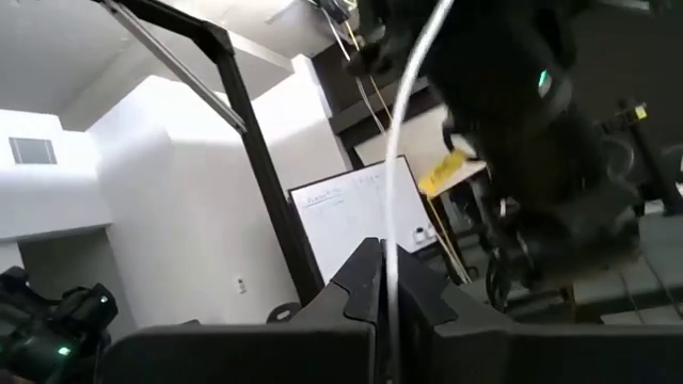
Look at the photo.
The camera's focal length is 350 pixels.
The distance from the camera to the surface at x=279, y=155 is 3.6 metres.
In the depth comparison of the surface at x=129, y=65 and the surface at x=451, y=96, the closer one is the surface at x=451, y=96.
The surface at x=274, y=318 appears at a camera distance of 2.2 metres.
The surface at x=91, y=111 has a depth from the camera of 3.1 metres.
